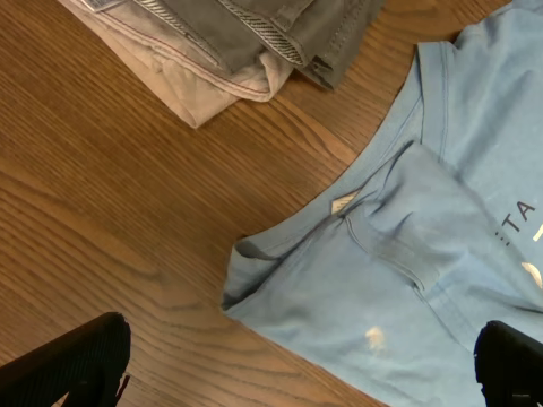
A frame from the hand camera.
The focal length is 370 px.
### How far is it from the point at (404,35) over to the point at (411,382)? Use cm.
Best guess: 26.3 cm.

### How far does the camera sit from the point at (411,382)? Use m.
Somewhere near 0.271 m.

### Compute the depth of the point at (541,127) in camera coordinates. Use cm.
Maybe 25.5 cm.

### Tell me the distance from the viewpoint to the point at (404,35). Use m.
Roughly 0.264 m.

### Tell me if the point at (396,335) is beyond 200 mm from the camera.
Yes.

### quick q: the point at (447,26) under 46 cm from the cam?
Yes.

